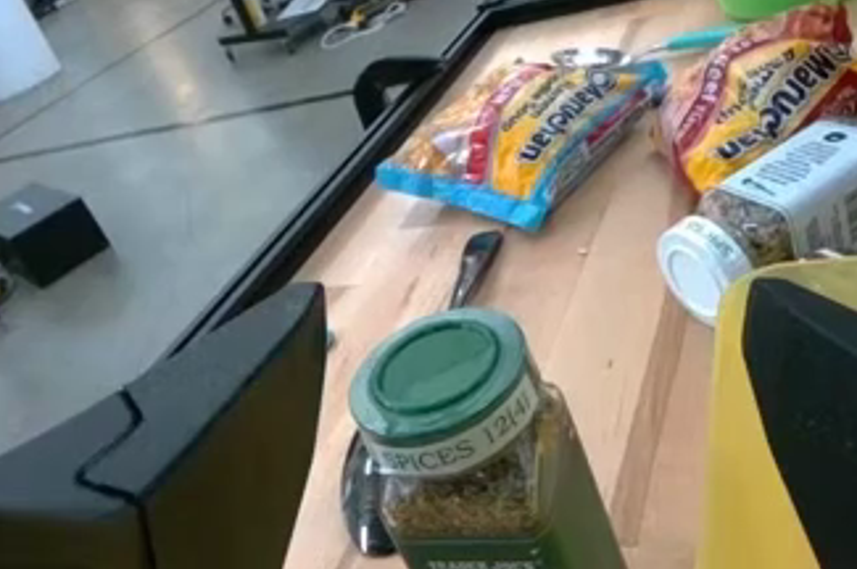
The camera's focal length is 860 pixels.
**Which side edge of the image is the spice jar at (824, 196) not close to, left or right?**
Left.

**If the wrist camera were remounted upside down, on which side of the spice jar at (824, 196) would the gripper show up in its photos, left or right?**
Right.

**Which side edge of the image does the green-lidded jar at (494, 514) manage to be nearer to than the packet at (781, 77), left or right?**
Left.

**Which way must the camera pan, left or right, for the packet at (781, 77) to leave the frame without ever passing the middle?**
Left.

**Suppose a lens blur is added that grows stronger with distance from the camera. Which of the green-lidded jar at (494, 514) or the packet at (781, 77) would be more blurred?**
The packet.

